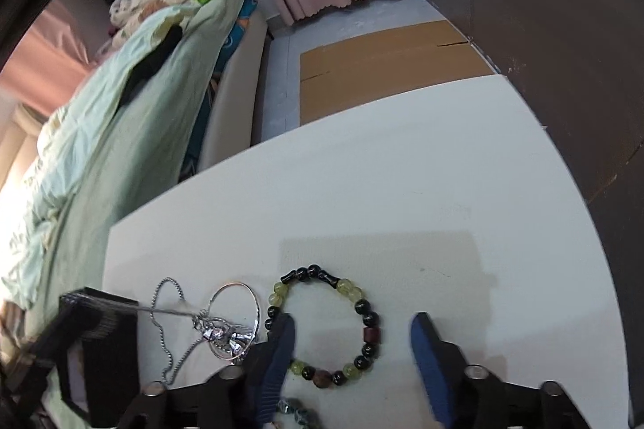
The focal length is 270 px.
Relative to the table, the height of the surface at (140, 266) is 0.0cm.
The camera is 13.2cm above the table.
